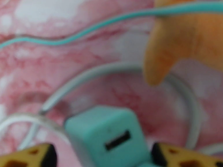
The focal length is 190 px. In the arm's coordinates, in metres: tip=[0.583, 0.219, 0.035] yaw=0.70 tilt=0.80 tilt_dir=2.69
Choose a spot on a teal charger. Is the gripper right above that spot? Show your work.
Teal charger: pixel (103, 134)
Where the gripper would land: (108, 156)
Gap right in the picture ≈ 0.006 m, ignoring height (the point only appears left of the landing spot because of the viewpoint)
Gap up in the picture ≈ 0.015 m
Picture right, in the arm's axes = (cos(yaw), sin(yaw)) = (cos(0.70), sin(0.70)) = (0.765, 0.644)
Picture up, in the arm's axes = (-sin(yaw), cos(yaw)) = (-0.644, 0.765)
Move = gap right × picture right + gap up × picture up = 0.006 × (0.765, 0.644) + 0.015 × (-0.644, 0.765) = (-0.005, 0.015) m
Target = tip + move = (0.583, 0.219) + (-0.005, 0.015) = (0.578, 0.234) m
Distance to move = √((-0.005)² + 0.015²) = 0.016 m
Lined up (within 0.02 m)? 0.016 < 0.02, so yes
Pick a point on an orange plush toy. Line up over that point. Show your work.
Orange plush toy: pixel (219, 35)
Where the gripper would land: (108, 156)
Gap right in the picture ≈ 0.057 m
Gap up in the picture ≈ 0.054 m
Picture right, in the arm's axes = (cos(yaw), sin(yaw)) = (cos(0.70), sin(0.70)) = (0.765, 0.644)
Picture up, in the arm's axes = (-sin(yaw), cos(yaw)) = (-0.644, 0.765)
Move = gap right × picture right + gap up × picture up = 0.057 × (0.765, 0.644) + 0.054 × (-0.644, 0.765) = (0.009, 0.078) m
Target = tip + move = (0.583, 0.219) + (0.009, 0.078) = (0.592, 0.297) m
Distance to move = √(0.009² + 0.078²) = 0.079 m
Lined up to begin with (within 0.02 m)? 0.079 ≥ 0.02, so no
